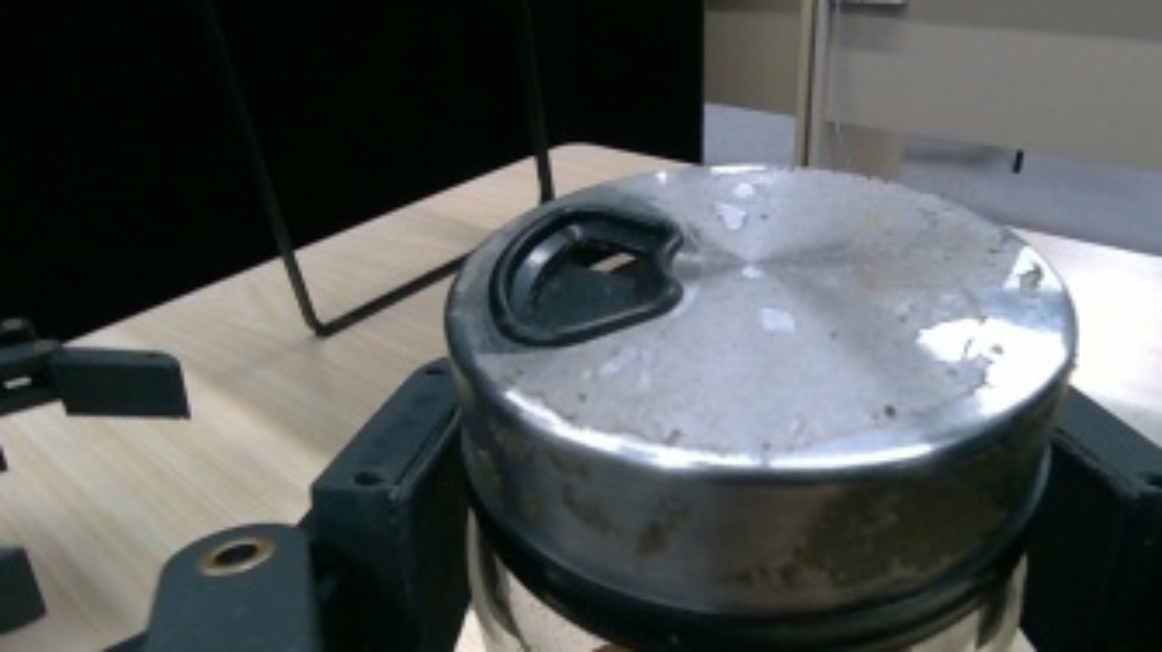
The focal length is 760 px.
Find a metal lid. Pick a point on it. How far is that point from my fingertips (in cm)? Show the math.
Where the fingertips would meet: at (717, 391), depth ~ 11.2 cm
Metal lid: at (757, 400), depth ~ 5.7 cm
Forward = object depth - fingertip depth = 5.7 - 11.2 = -5.5 cm
Right of the fingertips ~ -0.1 cm
Down from the fingertips ~ -0.3 cm
Total distance = sqrt(forward**2 + right**2 + down**2) = sqrt((-5.5)**2 + (-0.1)**2 + (-0.3)**2) = 5.5 cm
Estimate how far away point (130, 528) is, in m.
0.310
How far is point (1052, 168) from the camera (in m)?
2.346
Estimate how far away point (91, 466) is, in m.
0.345
